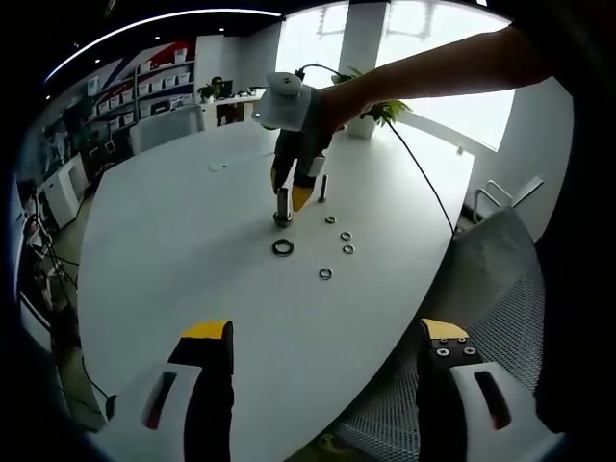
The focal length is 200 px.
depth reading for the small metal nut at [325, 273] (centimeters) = 28.8
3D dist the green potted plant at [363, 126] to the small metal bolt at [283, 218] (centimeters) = 77.0
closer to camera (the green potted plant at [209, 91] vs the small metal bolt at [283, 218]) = small metal bolt
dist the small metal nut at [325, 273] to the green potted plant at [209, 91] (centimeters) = 356.8
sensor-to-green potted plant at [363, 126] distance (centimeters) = 86.6
